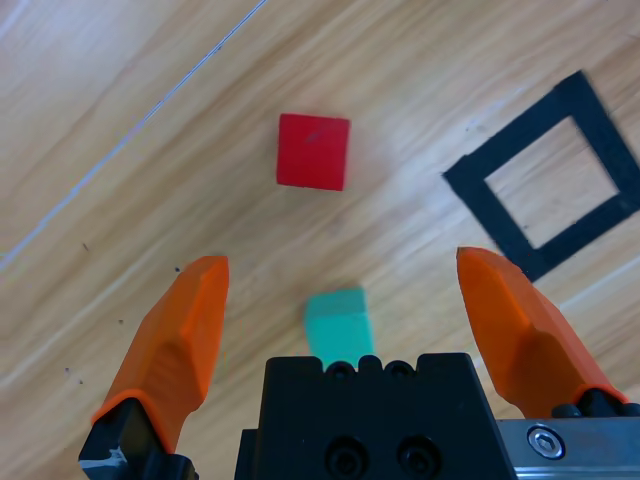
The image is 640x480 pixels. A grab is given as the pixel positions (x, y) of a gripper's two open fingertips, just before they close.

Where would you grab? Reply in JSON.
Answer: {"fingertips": [[268, 145], [364, 154]]}

